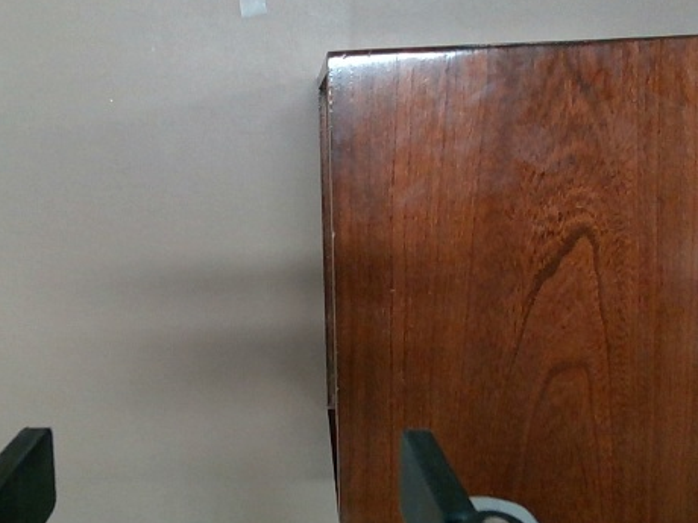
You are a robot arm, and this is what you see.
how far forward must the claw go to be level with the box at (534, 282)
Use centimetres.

The forward distance from the fingertips along the approach axis to the box at (534, 282) is 21.3 cm.

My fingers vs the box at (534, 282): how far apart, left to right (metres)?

Laterally, the box at (534, 282) lies away from the gripper tips by 0.182 m right.

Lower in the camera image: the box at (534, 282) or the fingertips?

In the camera image, the fingertips appear lower than the box at (534, 282).

